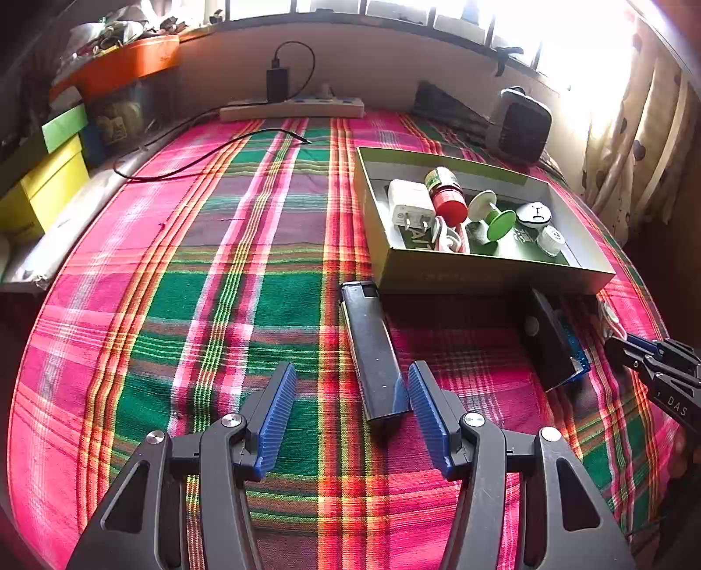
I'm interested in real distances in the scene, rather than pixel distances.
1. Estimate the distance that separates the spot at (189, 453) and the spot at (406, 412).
0.090 m
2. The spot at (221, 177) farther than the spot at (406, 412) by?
0.125 m
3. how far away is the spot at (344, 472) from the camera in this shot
0.101 m
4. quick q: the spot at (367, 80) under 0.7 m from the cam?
yes
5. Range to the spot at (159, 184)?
0.229 m
